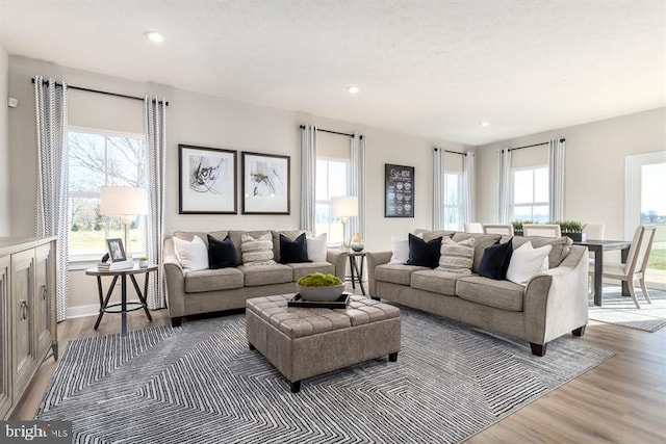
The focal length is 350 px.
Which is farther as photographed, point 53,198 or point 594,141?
point 594,141

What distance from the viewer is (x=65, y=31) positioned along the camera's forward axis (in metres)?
3.01

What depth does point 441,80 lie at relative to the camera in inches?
159

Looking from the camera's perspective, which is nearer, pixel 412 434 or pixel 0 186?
pixel 412 434

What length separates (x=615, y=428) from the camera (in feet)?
5.89

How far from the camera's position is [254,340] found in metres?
2.62

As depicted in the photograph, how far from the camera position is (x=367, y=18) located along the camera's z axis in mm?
2762

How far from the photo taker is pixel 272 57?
3.47m

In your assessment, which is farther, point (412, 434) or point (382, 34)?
point (382, 34)

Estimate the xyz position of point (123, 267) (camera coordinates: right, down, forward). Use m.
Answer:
(-2.00, 0.44, 3.29)

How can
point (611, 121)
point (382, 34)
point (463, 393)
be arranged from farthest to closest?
point (611, 121) > point (382, 34) > point (463, 393)

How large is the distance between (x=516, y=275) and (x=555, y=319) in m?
0.48

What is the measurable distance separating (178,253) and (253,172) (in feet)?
5.32

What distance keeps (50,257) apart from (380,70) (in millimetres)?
3444

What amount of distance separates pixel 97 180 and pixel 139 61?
1.45m

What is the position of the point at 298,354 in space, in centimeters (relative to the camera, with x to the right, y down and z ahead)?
(-21, 80, 209)

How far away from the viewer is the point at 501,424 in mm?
1824

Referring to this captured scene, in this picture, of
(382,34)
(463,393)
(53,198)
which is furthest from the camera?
(53,198)

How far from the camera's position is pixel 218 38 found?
3.08 m

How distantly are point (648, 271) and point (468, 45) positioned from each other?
476cm

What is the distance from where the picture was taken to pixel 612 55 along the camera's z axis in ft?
11.1

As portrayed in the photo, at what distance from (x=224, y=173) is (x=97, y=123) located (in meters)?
1.50

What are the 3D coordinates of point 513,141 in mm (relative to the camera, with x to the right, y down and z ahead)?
(3633, -1612, 6945)
